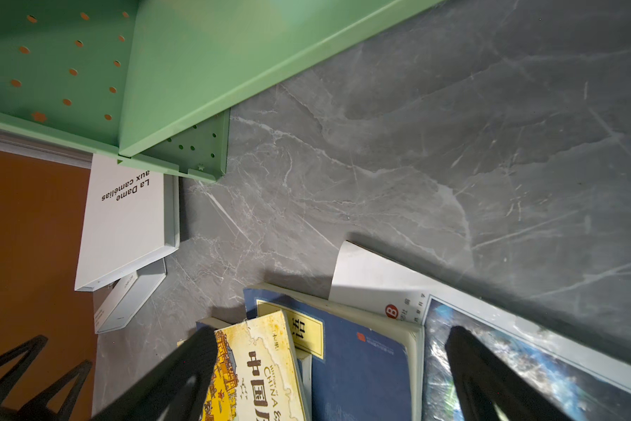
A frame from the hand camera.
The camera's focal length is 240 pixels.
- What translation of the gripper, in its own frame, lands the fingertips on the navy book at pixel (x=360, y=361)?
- Right by 2.4 cm, down by 9.2 cm, forward by 4.7 cm
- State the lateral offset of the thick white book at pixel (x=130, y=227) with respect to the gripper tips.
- Left by 30.0 cm
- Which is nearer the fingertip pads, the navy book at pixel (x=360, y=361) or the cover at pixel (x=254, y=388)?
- The navy book
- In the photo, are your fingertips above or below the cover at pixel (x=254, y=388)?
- Above
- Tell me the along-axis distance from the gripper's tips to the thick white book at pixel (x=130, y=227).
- 24.7 cm
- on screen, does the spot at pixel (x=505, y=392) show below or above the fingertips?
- Below
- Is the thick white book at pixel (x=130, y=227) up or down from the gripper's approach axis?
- Down
